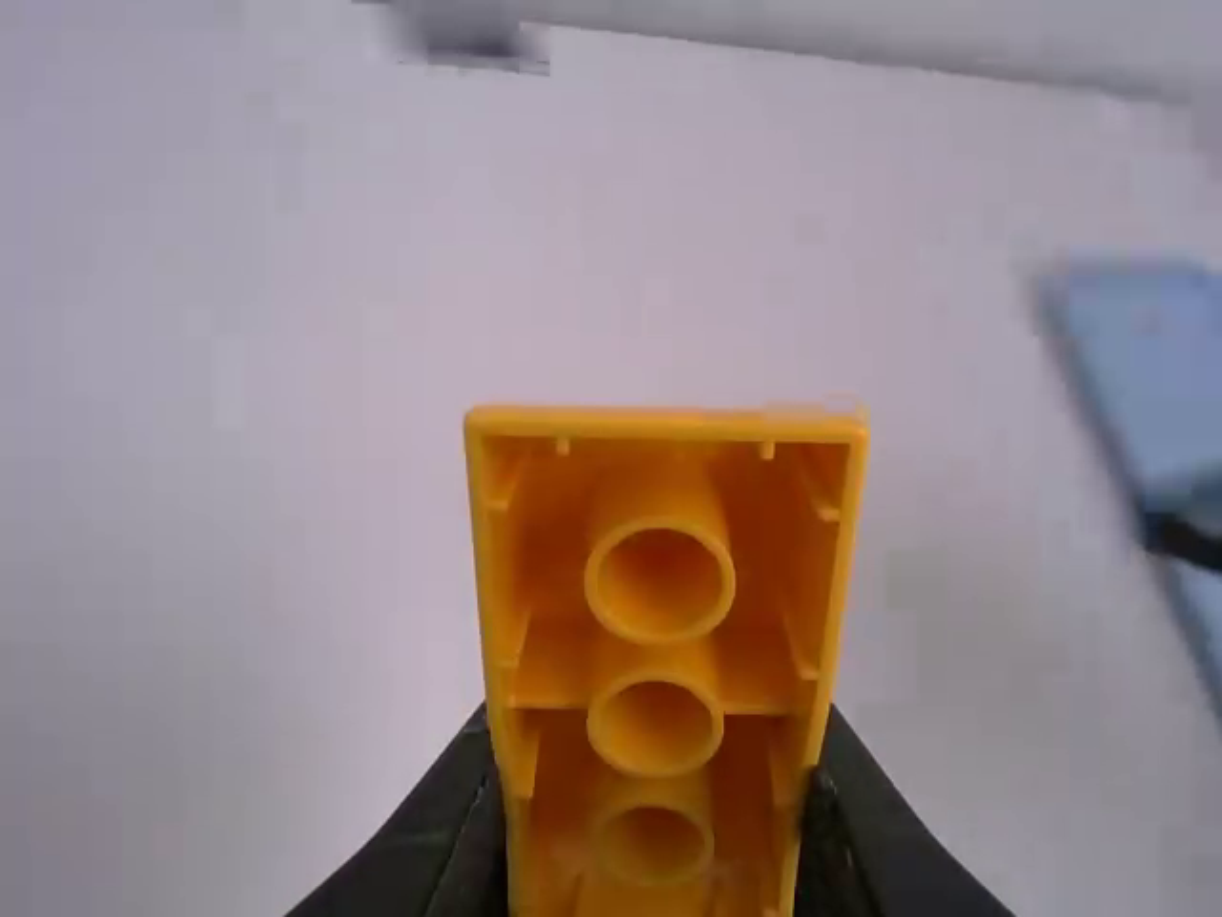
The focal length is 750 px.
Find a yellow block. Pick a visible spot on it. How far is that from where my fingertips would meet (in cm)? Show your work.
Where the fingertips would meet: at (631, 736), depth ≈ 9.5 cm
Yellow block: at (659, 660), depth ≈ 7.7 cm
Forward = object depth − fingertip depth = 7.7 − 9.5 = -1.8 cm
Right of the fingertips ≈ 0.3 cm
Down from the fingertips ≈ -1.4 cm
Straight-line distance = √(forward² + right² + down²) = √((-1.8)² + 0.3² + (-1.4)²) = 2.3 cm
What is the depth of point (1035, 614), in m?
0.397
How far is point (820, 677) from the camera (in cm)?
7.3
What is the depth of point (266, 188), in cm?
27.3
